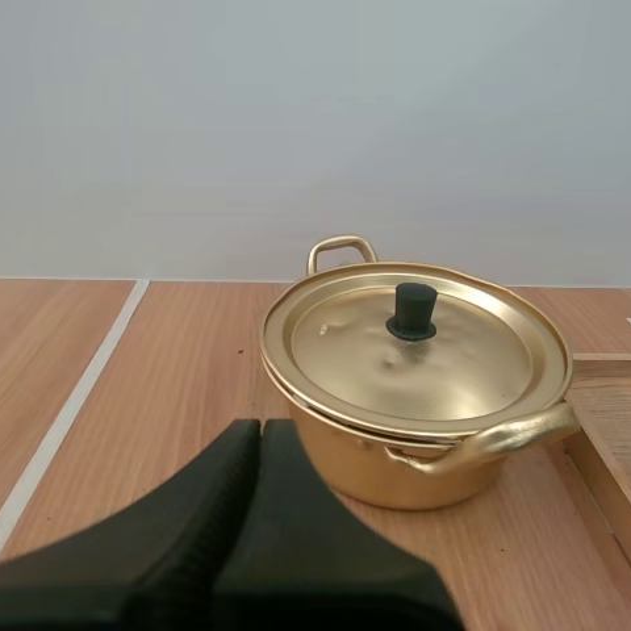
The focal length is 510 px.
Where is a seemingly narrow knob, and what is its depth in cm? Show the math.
Pixel: (412, 312)
Endpoints: (410, 341), (412, 283)
Apparent size = sqrt((412 - 410)^2 + (341 - 283)^2) = 58 px
True size ≈ 3.2 cm
Distance = focal length * true size / apparent size = 510 * 3.2 / 58 = 28.1 cm
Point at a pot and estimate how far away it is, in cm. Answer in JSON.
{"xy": [389, 475], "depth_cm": 24.5}
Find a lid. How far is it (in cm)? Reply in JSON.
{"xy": [455, 367], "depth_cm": 25.8}
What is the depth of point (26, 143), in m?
0.421
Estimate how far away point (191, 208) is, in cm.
45.5
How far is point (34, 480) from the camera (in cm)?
28.1
